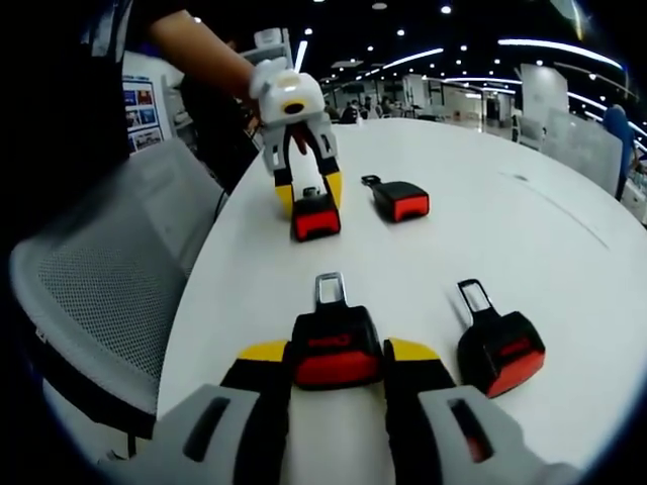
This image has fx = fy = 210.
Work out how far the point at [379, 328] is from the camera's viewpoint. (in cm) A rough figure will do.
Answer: Estimated at 14 centimetres.
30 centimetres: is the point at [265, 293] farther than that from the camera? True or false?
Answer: False
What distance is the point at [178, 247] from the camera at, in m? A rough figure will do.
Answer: About 0.25 metres from the camera.
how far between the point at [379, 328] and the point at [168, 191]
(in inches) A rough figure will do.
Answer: 14 inches
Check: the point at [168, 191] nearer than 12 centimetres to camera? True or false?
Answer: False
